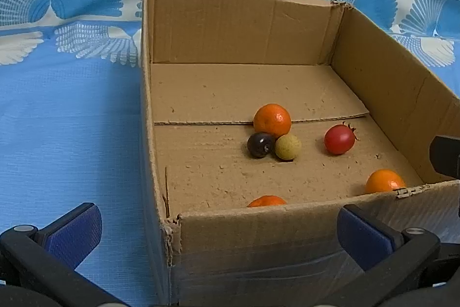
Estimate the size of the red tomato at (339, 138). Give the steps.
True size ~ 3.3 cm
Opposite edges: (337, 124), (342, 154)
Size in pixels = sqrt((342 - 337)**2 + (154 - 124)**2) = 30 px
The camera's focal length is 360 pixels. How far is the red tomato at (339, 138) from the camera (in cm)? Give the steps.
Distance = focal length * true size / size in pixels = 360 * 3.3 / 30 = 39.6 cm
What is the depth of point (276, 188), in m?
0.328
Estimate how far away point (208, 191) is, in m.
0.319
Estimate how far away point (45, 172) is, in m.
0.346
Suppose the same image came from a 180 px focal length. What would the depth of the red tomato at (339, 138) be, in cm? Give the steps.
Distance = focal length * true size / size in pixels = 180 * 3.3 / 30 = 19.8 cm
